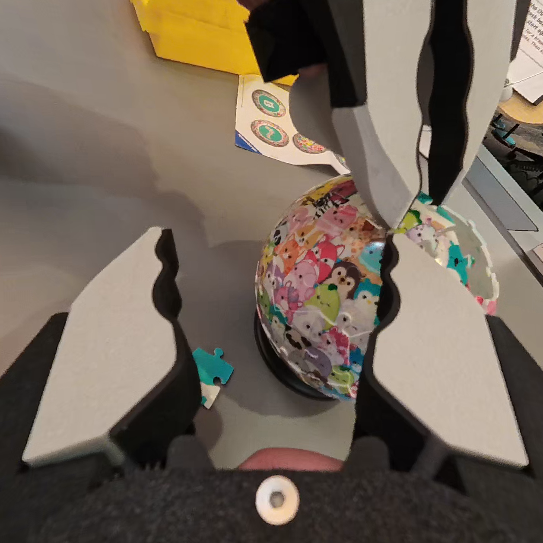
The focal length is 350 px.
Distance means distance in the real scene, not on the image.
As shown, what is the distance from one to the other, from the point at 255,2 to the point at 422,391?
0.134 m

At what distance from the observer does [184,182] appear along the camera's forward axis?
0.291 metres

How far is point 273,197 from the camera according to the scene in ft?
1.065

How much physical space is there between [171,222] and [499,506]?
0.248 m

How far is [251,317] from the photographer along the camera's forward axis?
24.3 cm

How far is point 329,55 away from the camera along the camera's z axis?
0.315ft

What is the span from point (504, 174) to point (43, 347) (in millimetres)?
731

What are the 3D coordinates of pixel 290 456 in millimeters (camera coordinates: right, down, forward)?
(6, 51, 99)

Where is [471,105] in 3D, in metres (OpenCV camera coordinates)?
(0.073, -0.060, 0.121)

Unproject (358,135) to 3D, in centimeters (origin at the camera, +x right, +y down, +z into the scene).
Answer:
(2.8, -4.4, 10.8)

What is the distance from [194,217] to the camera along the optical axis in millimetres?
274

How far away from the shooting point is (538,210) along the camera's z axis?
0.567 meters

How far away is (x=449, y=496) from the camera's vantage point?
0.165 feet

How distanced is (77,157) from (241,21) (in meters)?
0.242

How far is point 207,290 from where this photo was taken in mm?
242

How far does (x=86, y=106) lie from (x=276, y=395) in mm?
283

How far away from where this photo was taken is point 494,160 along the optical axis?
625 mm
